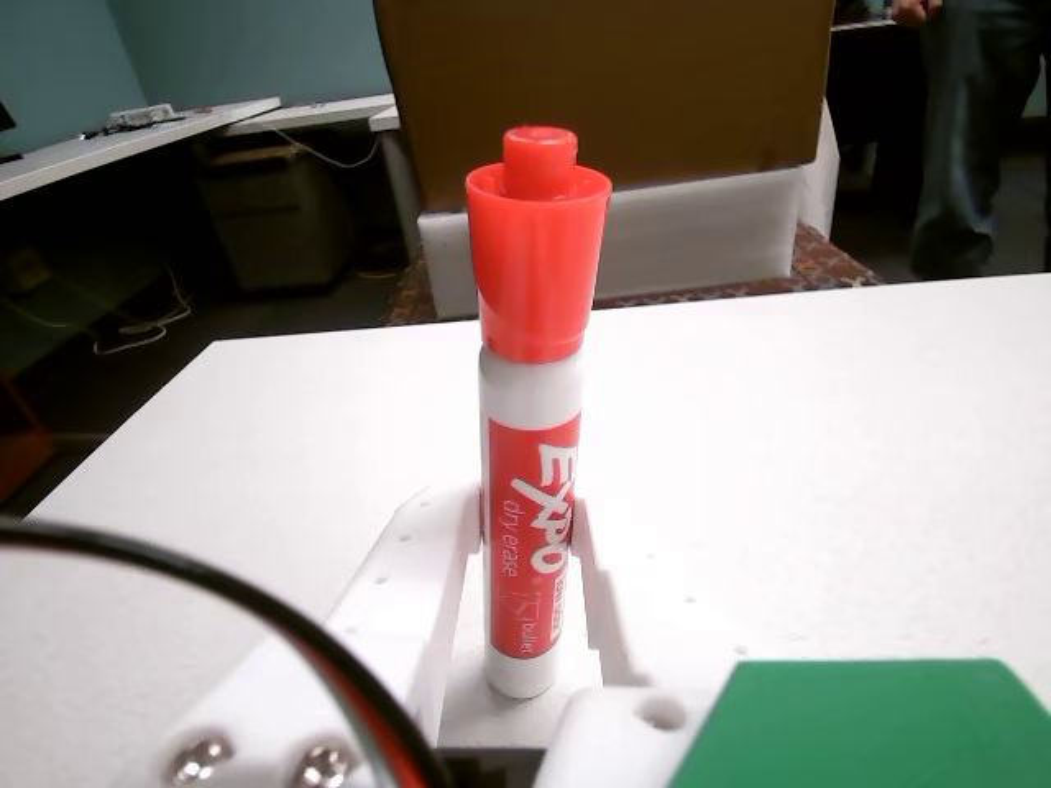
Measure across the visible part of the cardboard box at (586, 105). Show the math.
Real size ≈ 39.1 cm
Edge pixels: (399, 105), (820, 105)
Size in the image = 820 − 399 = 421 px
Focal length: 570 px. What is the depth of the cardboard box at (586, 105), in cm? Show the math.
Depth = focal length × real size / size in the image = 570 × 39.1 / 421 = 52.9 cm
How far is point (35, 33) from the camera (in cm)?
199.5
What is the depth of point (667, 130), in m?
0.544
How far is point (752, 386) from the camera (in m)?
0.219
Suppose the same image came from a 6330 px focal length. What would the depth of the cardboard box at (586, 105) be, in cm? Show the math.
Depth = focal length × real size / size in the image = 6330 × 39.1 / 421 = 587.9 cm
